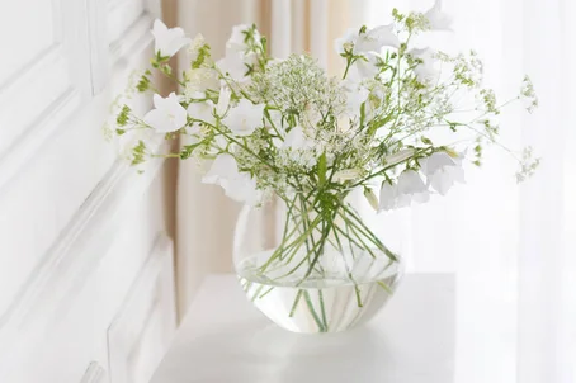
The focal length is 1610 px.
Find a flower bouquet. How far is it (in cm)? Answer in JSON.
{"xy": [321, 151], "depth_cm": 154.1}
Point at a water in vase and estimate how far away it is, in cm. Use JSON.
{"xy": [319, 291], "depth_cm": 161.0}
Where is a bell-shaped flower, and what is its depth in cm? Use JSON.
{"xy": [232, 179], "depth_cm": 156.4}
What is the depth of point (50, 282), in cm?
150.4
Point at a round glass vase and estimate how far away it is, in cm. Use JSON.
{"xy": [316, 265], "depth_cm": 161.1}
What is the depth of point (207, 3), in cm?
209.8
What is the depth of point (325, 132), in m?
1.532
